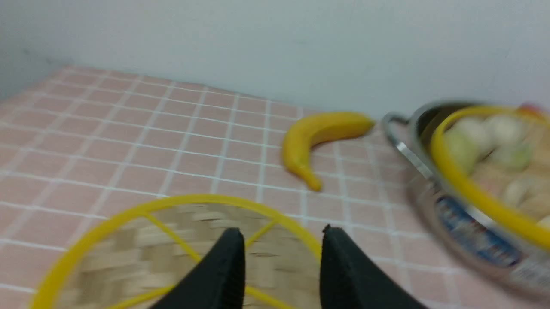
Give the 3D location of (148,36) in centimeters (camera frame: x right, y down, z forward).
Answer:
(-16.7, -16.1, 51.1)

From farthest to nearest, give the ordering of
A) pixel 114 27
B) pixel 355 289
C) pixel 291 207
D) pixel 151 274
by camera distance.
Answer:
pixel 114 27 > pixel 291 207 > pixel 151 274 > pixel 355 289

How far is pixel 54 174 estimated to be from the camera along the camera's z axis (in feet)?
1.174

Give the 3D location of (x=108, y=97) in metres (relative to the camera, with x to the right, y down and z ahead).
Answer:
(-0.213, -0.079, 0.494)

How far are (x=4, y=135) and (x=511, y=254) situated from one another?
0.481m

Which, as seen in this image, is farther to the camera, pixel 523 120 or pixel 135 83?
pixel 135 83

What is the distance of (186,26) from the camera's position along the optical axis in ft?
1.649

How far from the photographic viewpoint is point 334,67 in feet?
1.747

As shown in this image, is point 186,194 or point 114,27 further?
point 114,27

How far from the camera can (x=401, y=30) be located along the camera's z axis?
1.655 ft

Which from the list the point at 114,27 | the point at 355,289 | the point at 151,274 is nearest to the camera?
the point at 355,289

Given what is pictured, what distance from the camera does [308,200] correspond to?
15.02 inches

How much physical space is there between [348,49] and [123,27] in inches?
11.59

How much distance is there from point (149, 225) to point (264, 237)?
0.312 ft

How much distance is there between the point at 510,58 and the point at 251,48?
347 millimetres

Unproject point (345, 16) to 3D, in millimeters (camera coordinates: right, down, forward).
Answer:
(87, -181, 492)

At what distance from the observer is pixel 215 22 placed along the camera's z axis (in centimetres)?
49.9

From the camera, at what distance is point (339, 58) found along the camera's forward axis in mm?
525

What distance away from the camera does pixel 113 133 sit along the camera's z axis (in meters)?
0.428

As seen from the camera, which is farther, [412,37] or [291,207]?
[412,37]

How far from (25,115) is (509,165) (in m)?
0.507

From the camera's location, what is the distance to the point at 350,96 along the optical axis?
55.8 centimetres

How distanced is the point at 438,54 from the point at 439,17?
0.159ft
